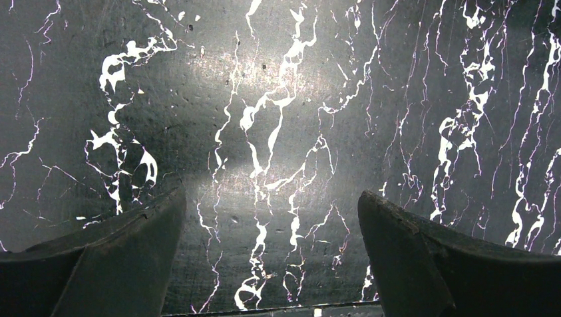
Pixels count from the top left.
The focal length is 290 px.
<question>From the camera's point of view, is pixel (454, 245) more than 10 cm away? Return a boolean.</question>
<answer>false</answer>
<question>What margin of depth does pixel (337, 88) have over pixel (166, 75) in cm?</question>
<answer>4.5 cm</answer>
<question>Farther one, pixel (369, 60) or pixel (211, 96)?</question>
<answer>pixel (369, 60)</answer>
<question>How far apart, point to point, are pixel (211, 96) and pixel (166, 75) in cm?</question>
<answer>3.7 cm</answer>
